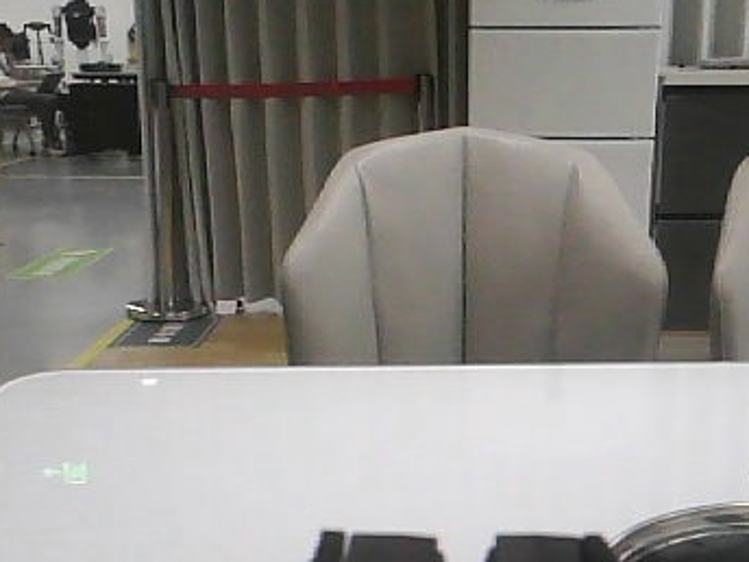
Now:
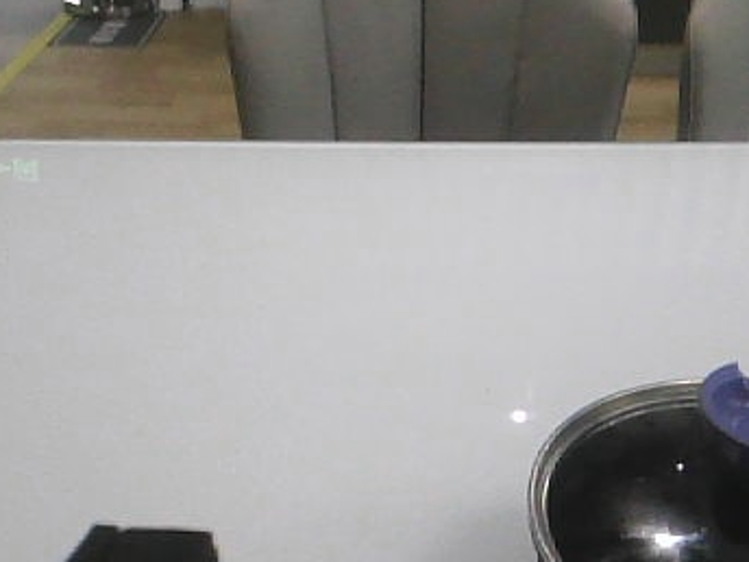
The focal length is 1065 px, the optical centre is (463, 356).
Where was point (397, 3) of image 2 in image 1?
[439, 264]
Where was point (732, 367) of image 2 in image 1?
out of view
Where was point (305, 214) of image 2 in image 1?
[354, 419]
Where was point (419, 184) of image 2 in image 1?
[463, 394]
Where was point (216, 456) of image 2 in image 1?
out of view
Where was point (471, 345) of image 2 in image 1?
[520, 522]
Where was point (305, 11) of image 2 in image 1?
[355, 271]
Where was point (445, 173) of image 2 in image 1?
[489, 386]
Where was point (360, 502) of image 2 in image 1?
out of view
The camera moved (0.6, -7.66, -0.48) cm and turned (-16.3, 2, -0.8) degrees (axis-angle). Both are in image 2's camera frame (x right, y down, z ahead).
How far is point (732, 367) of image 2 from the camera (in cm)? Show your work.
Match in image 1: out of view, so can't triangulate
Depth by eye ~ 38.4 cm
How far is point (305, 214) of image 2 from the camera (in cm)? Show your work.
Match in image 1: (354, 419)
Lens distortion: small
Corrected for the turn = (354, 419) rotated by (16.3, -2, 0.8) degrees = (314, 110)
Shift in y = 110 - 214 = -104 px
Pixels from centre = 110 - 356 = -246 px
Depth = (focal length * move down - pixels from centre * move ahead) / shift = (1065 * (-7.66) - (-246) * (-0.48)) / (-104) = (-8157.9 - 118.08) / (-104) = -8275.98 / (-104) = 79.6 cm
